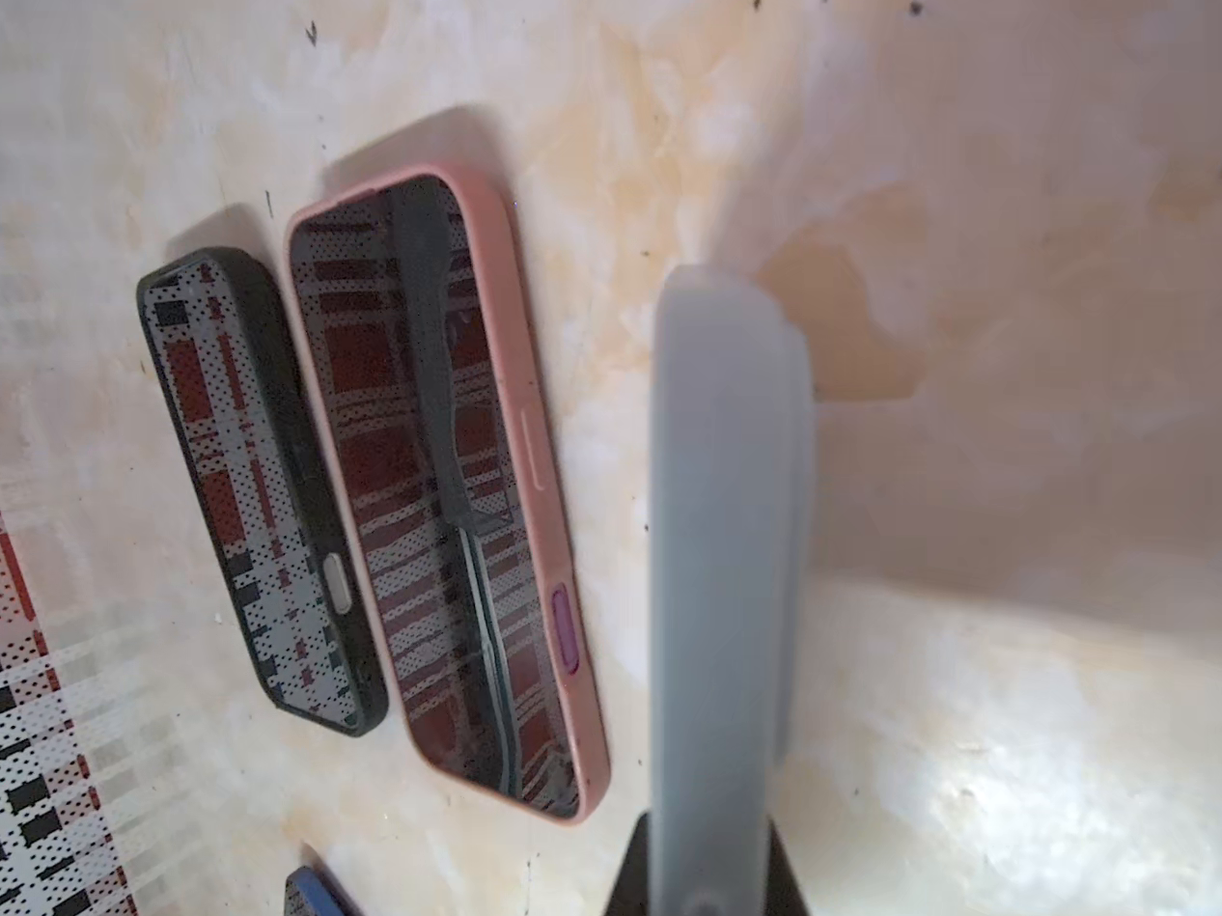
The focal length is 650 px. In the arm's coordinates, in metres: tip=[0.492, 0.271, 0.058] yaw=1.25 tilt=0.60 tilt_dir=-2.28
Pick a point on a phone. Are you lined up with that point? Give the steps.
Phone: pixel (212, 318)
Going straight down, the gripper lands at: (797, 709)
Error right in the picture ~ -0.184 m
Error up in the picture ~ 0.068 m
Picture right, in the arm's axes = (cos(yaw), sin(yaw)) = (cos(1.25), sin(1.25)) = (0.315, 0.949)
Picture up, in the arm's axes = (-sin(yaw), cos(yaw)) = (-0.949, 0.315)
Move = error right * picture right + error up * picture up = -0.184 * (0.315, 0.949) + 0.068 * (-0.949, 0.315) = (-0.122, -0.153) m
Goal = tip + move = (0.492, 0.271) + (-0.122, -0.153) = (0.370, 0.118) m
Length of the move = sqrt((-0.122)**2 + (-0.153)**2) = 0.196 m
Lined up (within 0.02 m)? 0.196 >= 0.02, so no
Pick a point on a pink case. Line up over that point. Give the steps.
Pink case: pixel (347, 321)
Going straight down, the gripper lands at: (797, 709)
Error right in the picture ~ -0.117 m
Error up in the picture ~ 0.069 m
Picture right, in the arm's axes = (cos(yaw), sin(yaw)) = (cos(1.25), sin(1.25)) = (0.315, 0.949)
Picture up, in the arm's axes = (-sin(yaw), cos(yaw)) = (-0.949, 0.315)
Move = error right * picture right + error up * picture up = -0.117 * (0.315, 0.949) + 0.069 * (-0.949, 0.315) = (-0.102, -0.089) m
Goal = tip + move = (0.492, 0.271) + (-0.102, -0.089) = (0.390, 0.182) m
Length of the move = sqrt((-0.102)**2 + (-0.089)**2) = 0.135 m
Lined up before moving (within 0.02 m)? 0.135 >= 0.02, so no
